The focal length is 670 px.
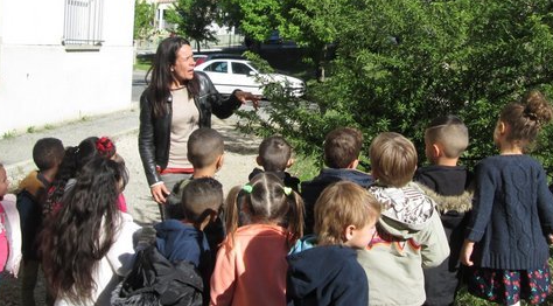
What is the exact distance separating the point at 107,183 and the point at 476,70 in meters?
2.32

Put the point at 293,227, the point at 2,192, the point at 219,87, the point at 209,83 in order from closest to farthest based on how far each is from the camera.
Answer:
the point at 293,227 → the point at 2,192 → the point at 209,83 → the point at 219,87

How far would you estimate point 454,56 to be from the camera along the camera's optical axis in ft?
13.1

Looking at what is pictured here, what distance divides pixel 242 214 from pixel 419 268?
88cm

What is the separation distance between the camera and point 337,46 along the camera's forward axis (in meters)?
4.64

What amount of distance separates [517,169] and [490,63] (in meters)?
0.99

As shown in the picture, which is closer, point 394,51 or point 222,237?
point 222,237

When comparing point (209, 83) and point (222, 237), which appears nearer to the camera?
point (222, 237)

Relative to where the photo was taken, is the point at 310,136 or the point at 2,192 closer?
the point at 2,192

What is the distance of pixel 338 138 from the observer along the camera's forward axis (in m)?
3.56

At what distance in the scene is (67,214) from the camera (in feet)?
10.6

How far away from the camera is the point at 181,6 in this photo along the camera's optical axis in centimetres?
5001

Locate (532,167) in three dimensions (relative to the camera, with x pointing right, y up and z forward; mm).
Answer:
(1286, -72, 3317)

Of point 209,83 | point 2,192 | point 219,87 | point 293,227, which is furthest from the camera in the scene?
point 219,87

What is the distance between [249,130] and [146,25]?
48013mm

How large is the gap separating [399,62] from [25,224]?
2.46 meters

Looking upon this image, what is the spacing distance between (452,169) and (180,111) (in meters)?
1.72

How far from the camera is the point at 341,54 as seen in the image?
450cm

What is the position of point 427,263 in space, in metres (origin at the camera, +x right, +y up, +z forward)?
(0.74, -0.54, 3.22)

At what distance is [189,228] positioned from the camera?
3.12 m

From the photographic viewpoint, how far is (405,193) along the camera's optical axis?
3.15 meters

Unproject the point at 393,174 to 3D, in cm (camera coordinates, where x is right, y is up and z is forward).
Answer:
(56, -10, 316)

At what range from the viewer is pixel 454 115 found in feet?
12.8
